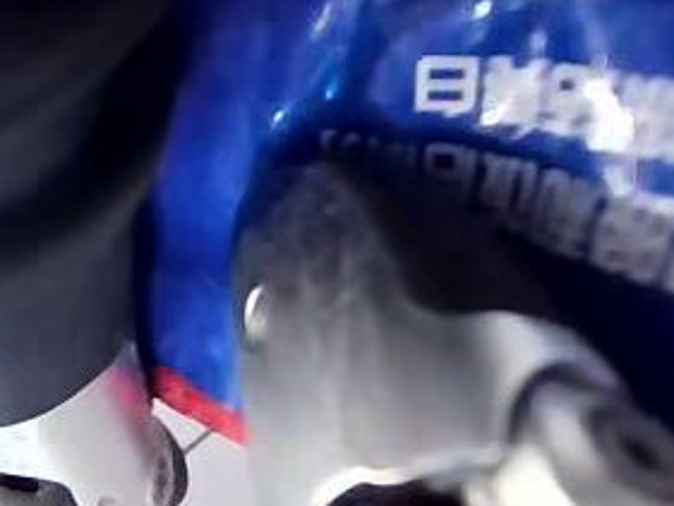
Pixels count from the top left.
Can you tell how far the spot at pixel (574, 145) is from the camera? Measure in millimeters.
Answer:
76 millimeters
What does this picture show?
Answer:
A blurry close-up of a grey, metallic-looking part in front of a shiny blue surface with white characters and a red edge, with a dark shape on the left.
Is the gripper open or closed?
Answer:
It's hard to tell, because the view is blurry and too close to show the gripper's jaws clearly.
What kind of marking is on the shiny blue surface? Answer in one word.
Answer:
Writing
